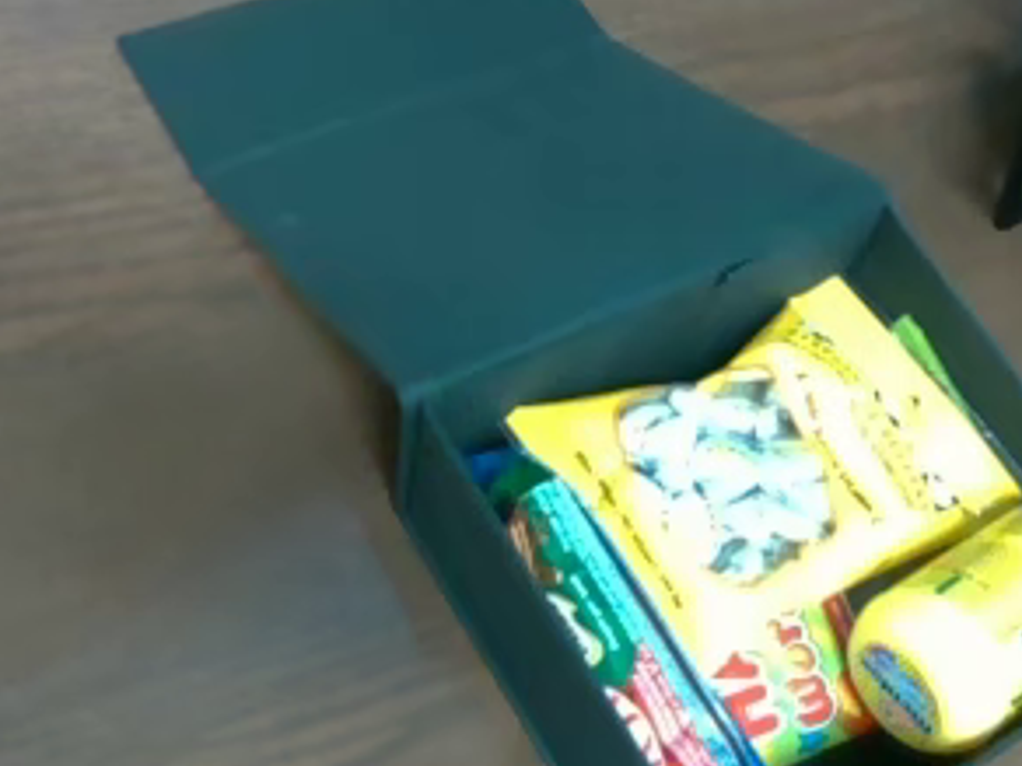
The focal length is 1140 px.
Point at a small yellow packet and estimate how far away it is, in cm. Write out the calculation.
Position in the image: (775, 477)
Opposite edges: (721, 371), (832, 593)
Span in the image = sqrt((832 - 721)^2 + (593 - 371)^2) = 248 px
Actual span ≈ 8.9 cm
Distance = focal length * actual span / span in the image = 1140 * 8.9 / 248 = 40.9 cm
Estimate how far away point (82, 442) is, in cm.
40.1
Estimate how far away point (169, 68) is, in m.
0.47
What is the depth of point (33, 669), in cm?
36.9
